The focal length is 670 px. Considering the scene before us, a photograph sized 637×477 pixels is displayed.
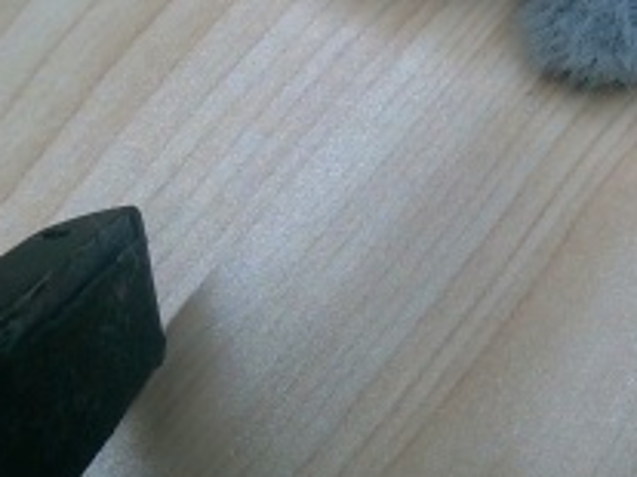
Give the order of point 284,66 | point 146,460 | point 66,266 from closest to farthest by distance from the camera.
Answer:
point 66,266, point 146,460, point 284,66

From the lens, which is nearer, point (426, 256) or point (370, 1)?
point (426, 256)

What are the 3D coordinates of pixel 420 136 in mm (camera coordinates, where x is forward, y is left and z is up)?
(107, -17, 16)

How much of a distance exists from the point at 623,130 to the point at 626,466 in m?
0.053

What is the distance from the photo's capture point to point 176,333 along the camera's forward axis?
0.331 ft

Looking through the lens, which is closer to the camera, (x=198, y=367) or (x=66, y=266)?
(x=66, y=266)

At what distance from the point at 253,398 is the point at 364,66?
0.057 m

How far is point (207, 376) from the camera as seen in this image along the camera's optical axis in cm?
9.8

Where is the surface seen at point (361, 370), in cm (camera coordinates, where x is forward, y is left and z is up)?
(9.4, -0.6, -1.9)

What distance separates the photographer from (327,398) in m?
0.093

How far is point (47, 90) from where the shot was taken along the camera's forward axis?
0.400 ft

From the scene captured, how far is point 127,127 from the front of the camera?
11.7 cm

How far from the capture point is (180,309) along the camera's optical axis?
4.03 inches

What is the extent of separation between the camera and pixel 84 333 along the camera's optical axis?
0.074 m

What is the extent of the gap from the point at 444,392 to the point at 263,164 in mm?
46

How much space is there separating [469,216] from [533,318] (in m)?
0.019

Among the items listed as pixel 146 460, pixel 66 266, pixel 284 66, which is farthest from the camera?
pixel 284 66

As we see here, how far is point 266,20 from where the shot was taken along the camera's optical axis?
4.79 inches

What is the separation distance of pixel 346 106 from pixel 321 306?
0.035m

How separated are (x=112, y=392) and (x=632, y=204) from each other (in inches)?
3.01

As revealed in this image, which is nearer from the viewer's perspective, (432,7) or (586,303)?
(586,303)

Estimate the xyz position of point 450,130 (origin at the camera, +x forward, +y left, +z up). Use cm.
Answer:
(10.7, -2.2, 1.8)

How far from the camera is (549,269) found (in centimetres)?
9.5
